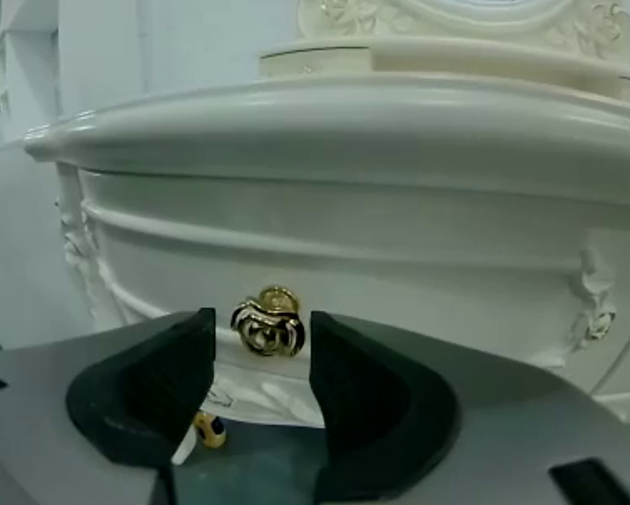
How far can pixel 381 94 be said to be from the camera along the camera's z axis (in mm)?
58

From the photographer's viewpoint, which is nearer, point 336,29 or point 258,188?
point 258,188

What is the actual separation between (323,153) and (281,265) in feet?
0.177

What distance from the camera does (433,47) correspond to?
24.9 centimetres

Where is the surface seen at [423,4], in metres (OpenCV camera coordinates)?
(0.205, -0.383, 0.283)

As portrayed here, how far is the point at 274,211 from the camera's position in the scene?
0.098 meters

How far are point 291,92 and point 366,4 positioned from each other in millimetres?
451

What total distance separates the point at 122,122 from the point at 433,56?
36.6 centimetres

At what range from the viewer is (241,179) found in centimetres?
9.3

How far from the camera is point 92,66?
34.1 centimetres

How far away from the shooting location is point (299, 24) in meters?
0.341

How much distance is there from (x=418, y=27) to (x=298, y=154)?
443mm

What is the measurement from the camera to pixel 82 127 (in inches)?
3.42

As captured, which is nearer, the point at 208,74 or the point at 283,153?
the point at 283,153

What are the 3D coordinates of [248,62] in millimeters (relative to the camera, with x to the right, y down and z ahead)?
(-130, -404, 424)

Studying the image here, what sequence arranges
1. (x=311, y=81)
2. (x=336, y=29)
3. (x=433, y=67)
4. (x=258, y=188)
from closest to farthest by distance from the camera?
(x=311, y=81) → (x=258, y=188) → (x=433, y=67) → (x=336, y=29)

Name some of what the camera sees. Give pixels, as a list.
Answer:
- gold ring handle (268, 326)

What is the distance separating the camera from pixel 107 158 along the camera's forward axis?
0.304 ft
